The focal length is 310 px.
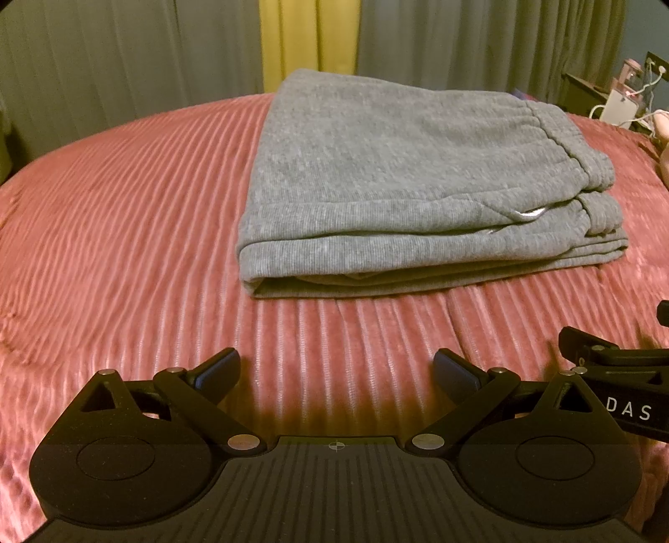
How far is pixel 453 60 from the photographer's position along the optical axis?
977 millimetres

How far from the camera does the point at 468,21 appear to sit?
83.8cm

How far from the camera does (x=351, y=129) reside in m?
0.24

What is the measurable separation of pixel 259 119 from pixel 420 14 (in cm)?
99.0

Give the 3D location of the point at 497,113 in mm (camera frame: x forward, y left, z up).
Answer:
(261, -168, 165)

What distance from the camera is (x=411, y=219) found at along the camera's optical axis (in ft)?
0.57

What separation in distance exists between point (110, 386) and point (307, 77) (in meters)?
0.34

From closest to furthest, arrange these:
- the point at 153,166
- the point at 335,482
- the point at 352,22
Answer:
the point at 335,482 < the point at 153,166 < the point at 352,22

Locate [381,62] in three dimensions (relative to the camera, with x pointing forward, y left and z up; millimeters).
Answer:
(971, -176, 788)

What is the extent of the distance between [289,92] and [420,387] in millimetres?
286

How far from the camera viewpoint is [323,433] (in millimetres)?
147

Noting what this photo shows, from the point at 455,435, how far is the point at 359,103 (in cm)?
29.3

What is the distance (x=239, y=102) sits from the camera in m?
0.40

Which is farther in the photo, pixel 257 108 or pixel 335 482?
pixel 257 108

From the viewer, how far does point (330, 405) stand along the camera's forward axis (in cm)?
15.7

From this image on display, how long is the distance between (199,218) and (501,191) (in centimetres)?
22.8

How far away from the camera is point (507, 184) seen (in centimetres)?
19.5

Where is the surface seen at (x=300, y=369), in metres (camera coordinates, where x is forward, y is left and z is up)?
(0.170, 0.020, -0.053)

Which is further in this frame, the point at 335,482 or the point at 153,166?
the point at 153,166

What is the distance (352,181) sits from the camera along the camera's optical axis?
20.4 cm

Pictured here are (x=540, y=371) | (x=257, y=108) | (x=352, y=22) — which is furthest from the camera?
(x=352, y=22)

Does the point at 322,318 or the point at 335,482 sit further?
the point at 322,318

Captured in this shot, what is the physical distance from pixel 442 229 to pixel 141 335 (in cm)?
19.7
